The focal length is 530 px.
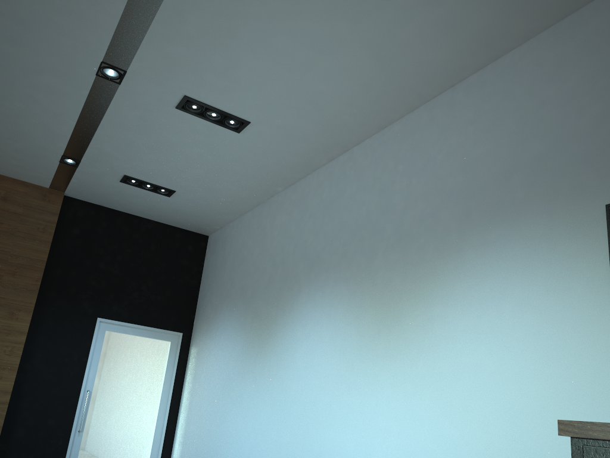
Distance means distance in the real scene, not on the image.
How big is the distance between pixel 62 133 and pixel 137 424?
3907 millimetres

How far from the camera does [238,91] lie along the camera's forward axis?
4.46m

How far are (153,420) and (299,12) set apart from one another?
18.9 ft

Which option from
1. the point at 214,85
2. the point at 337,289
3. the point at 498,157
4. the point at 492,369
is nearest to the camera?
the point at 492,369

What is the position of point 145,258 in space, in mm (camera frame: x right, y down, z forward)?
(-2301, 74, 7621)

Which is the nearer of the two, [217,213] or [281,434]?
[281,434]

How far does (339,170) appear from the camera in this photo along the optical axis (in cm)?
528

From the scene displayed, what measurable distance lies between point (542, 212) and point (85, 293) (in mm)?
5945

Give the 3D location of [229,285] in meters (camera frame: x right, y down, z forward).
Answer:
(-1.01, 0.43, 7.00)

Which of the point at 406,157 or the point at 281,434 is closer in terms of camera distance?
the point at 406,157

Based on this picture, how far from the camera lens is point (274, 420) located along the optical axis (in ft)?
16.8

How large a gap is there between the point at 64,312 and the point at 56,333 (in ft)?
0.92

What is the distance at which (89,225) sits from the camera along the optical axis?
7.30 m

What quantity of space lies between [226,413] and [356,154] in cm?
329

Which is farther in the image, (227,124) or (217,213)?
(217,213)

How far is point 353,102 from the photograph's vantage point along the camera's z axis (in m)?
4.43

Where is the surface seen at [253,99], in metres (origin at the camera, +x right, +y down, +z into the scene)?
(-0.44, -1.32, 4.56)

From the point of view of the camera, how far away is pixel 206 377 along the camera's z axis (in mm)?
6882

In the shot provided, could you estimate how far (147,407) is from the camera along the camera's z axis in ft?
23.8

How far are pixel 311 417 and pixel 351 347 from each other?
0.77m

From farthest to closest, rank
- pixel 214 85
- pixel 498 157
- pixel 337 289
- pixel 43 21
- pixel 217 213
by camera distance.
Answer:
pixel 217 213 → pixel 337 289 → pixel 214 85 → pixel 43 21 → pixel 498 157

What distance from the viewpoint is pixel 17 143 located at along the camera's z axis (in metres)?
5.85

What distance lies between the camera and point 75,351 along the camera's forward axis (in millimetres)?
6881
